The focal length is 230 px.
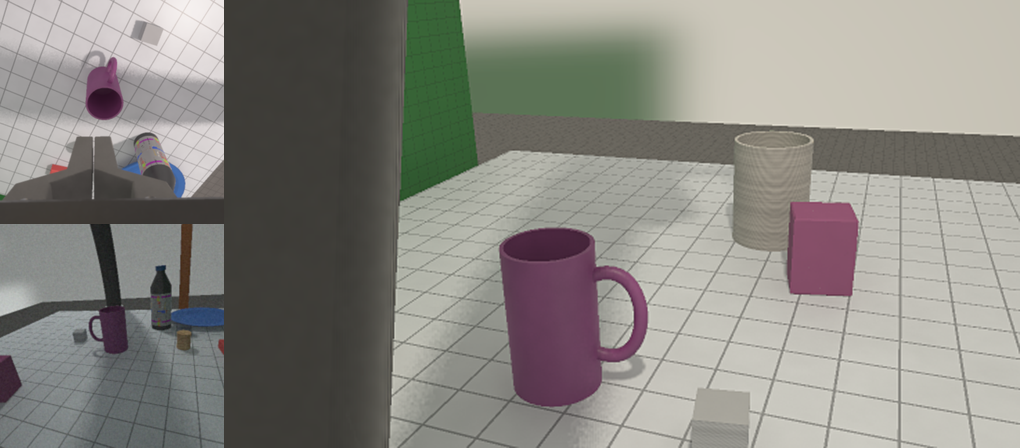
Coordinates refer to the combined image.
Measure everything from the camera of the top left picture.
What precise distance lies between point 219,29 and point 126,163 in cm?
37.9

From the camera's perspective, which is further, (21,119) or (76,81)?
(21,119)

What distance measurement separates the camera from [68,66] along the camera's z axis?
476 mm

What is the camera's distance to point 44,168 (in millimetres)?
598

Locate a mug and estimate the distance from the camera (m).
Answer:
(104,97), 0.493 m

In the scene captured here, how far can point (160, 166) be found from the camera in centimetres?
46.1

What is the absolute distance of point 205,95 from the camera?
53.1 cm

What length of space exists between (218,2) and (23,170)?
582 mm

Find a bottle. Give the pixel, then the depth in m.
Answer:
(153, 158), 0.482 m

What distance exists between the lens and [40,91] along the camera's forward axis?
0.498 m

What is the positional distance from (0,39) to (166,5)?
0.325 metres

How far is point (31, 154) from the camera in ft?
1.885

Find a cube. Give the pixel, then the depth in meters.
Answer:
[150,33], 0.424 meters

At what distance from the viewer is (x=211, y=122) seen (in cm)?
56.7

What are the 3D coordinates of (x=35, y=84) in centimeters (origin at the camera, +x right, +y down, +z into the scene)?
(-16.4, -5.9, 48.9)

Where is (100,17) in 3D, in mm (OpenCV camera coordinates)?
(-23, -181, 435)

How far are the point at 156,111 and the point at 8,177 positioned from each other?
1.365 ft

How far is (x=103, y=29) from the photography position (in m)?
0.446
